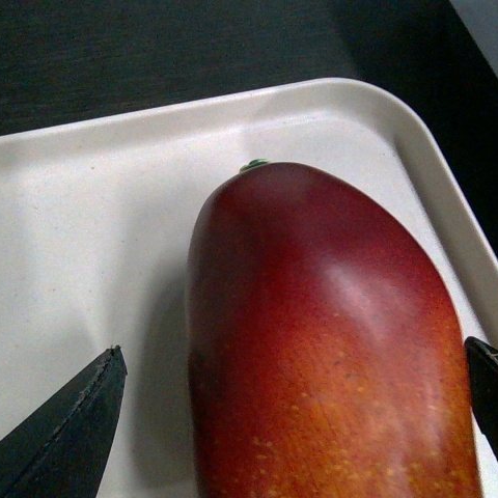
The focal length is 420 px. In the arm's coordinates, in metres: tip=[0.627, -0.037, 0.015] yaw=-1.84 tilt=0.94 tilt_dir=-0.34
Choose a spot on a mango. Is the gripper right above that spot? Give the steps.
Mango: at (328, 352)
Going straight down, the gripper lands at: (289, 351)
Error right in the image ≈ 0.002 m
Error up in the image ≈ -0.006 m
Image right, in the arm's axes = (cos(yaw), sin(yaw)) = (cos(-1.84), sin(-1.84)) = (-0.266, -0.964)
Image up, in the arm's axes = (-sin(yaw), cos(yaw)) = (0.964, -0.266)
Move = error right × image right + error up × image up = 0.002 × (-0.266, -0.964) + (-0.006) × (0.964, -0.266) = (-0.006, 0.000) m
Target = tip + move = (0.627, -0.037) + (-0.006, 0.000) = (0.621, -0.037) m
Distance to move = √((-0.006)² + 0.000²) = 0.006 m
Lined up (within 0.02 m)? 0.006 < 0.02, so yes
